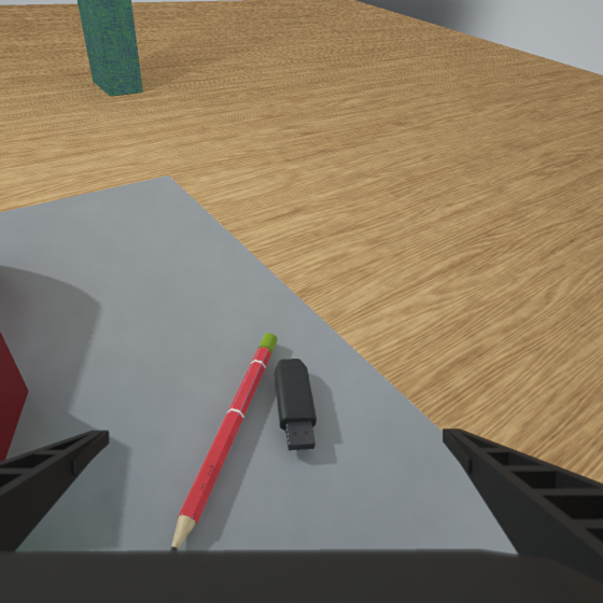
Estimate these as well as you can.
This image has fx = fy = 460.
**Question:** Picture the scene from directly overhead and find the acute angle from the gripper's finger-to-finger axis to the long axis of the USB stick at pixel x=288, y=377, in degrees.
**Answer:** 83

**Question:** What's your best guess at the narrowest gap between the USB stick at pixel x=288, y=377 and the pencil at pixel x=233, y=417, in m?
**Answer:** 0.006

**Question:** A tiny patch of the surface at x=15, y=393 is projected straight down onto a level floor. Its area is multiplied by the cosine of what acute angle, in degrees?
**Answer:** 90

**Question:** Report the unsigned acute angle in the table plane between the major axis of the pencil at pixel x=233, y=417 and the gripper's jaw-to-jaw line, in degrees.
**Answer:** 75

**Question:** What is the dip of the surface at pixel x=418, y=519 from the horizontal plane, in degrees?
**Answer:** 0

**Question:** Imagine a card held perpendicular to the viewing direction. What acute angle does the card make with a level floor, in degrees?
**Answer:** 49

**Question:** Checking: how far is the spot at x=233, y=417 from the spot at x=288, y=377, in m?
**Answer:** 0.034

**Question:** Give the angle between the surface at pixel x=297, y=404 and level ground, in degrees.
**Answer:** 0

